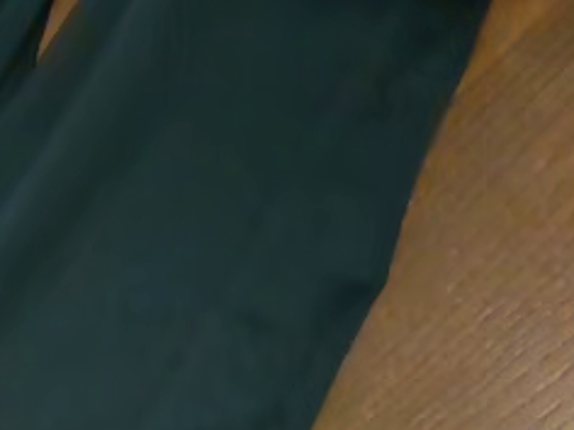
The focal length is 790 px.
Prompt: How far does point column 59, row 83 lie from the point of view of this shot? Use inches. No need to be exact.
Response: 12 in

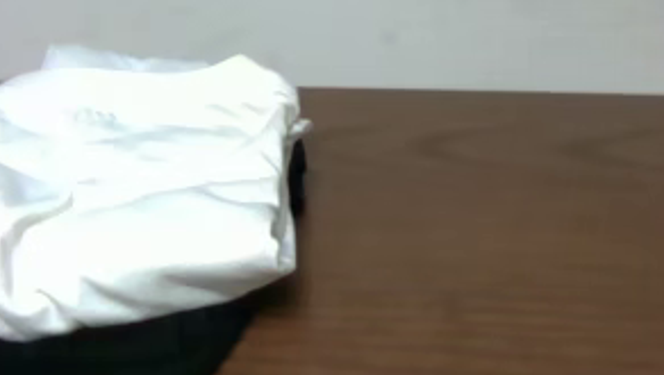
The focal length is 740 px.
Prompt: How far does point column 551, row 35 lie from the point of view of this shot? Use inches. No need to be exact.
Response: 23 in

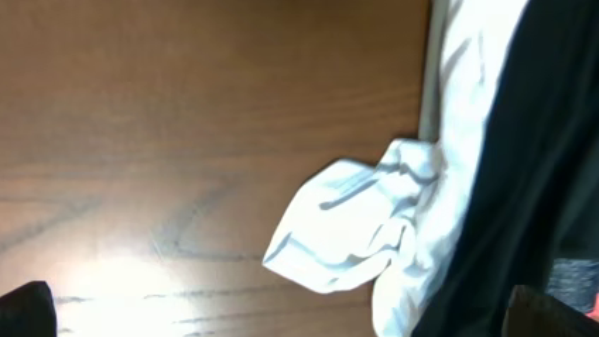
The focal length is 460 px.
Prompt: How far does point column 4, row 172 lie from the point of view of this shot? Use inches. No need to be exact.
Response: 10 in

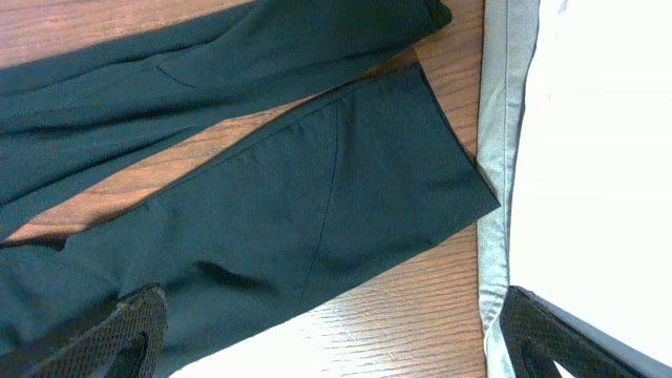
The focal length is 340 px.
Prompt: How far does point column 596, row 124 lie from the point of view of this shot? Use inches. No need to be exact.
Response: 9 in

